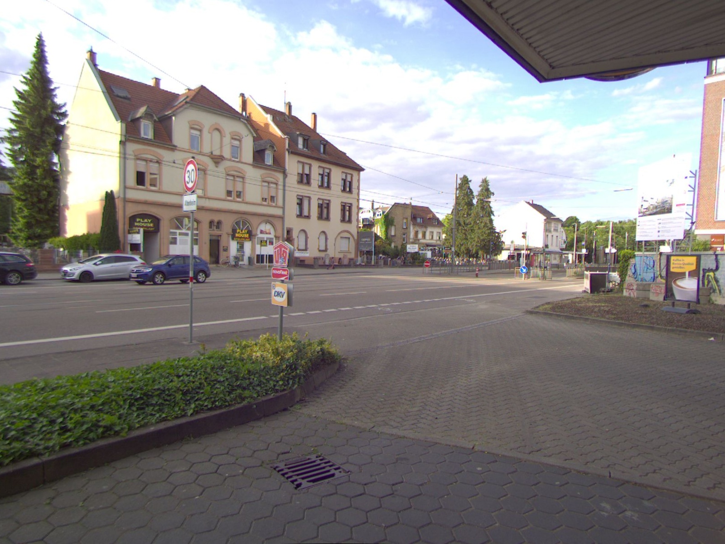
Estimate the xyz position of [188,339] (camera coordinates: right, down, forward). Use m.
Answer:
(-3.31, 1.23, 8.32)

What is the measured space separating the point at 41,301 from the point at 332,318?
29.0 feet

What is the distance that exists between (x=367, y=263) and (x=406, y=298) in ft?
110

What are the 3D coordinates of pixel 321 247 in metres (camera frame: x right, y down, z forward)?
(-4.57, -2.63, 49.20)

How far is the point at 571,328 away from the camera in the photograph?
10.6 meters

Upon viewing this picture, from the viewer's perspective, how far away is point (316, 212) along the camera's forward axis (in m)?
51.4

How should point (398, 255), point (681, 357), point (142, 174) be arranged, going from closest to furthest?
point (681, 357) → point (142, 174) → point (398, 255)

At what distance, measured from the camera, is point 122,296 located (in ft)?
47.6

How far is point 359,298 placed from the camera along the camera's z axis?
16.8 meters

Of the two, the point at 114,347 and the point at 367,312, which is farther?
the point at 367,312

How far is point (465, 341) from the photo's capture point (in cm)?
908

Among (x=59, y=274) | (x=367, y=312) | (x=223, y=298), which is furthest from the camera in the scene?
(x=59, y=274)

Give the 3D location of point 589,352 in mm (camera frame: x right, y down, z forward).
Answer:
(3912, 1330, 7925)

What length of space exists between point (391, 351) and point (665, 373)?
13.1ft

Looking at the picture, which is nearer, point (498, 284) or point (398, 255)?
point (498, 284)

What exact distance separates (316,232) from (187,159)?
133 feet

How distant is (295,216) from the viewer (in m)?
45.8

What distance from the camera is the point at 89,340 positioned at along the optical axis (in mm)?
8350

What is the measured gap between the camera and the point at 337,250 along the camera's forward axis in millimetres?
51531

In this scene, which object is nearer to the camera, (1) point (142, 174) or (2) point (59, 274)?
(2) point (59, 274)

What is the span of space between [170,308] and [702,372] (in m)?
12.1

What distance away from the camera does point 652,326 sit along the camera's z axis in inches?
402

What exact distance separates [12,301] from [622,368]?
15210 mm
